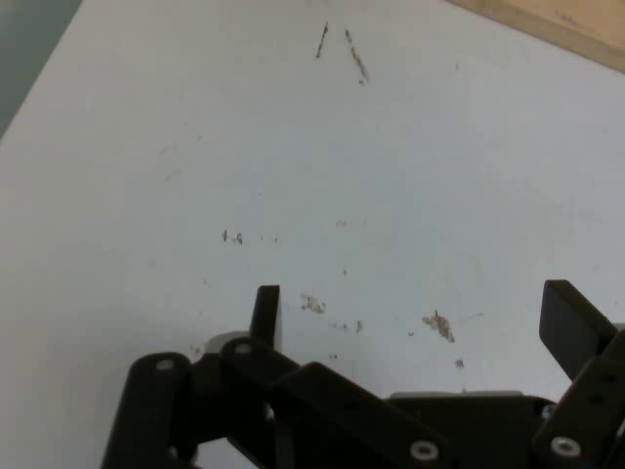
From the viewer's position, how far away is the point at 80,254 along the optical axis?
0.856ft

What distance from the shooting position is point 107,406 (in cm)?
23.6

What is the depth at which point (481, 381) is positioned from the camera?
0.891 feet

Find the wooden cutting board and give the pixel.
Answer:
(557, 24)

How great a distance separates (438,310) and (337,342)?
53 millimetres

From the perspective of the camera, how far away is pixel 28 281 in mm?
252

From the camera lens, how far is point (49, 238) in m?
0.261

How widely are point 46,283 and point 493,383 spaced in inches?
7.97

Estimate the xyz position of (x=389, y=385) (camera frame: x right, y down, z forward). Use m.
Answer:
(0.034, 0.067, 0.263)

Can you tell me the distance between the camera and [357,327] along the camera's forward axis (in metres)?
0.271

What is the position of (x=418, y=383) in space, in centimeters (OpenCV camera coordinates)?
(4.7, 6.7, 26.6)

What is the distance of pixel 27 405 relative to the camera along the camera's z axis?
232mm

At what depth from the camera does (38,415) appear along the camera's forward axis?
23.1 cm
